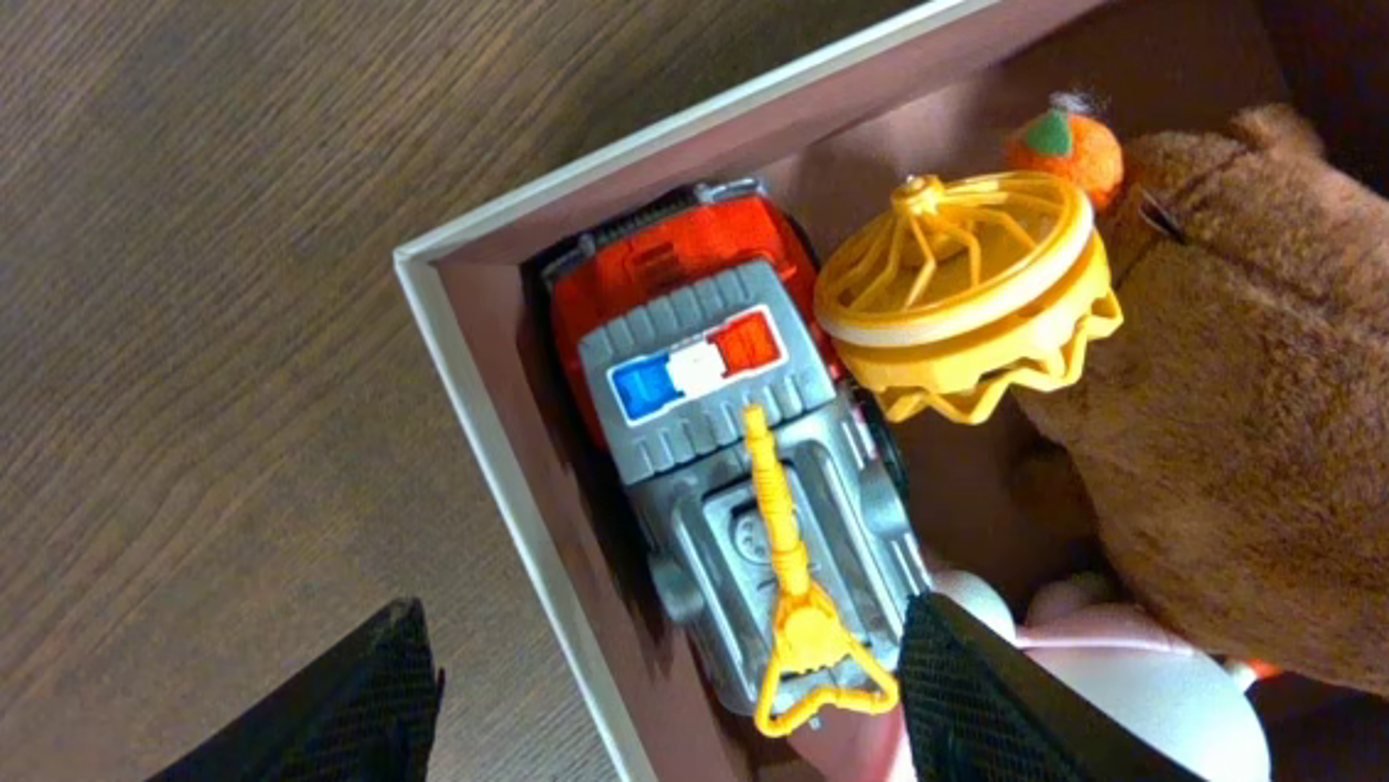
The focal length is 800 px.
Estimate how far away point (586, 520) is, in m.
0.15
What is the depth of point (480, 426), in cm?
12.2
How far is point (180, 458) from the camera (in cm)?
22.1
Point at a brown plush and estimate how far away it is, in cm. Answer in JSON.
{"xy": [1255, 424], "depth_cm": 13.0}
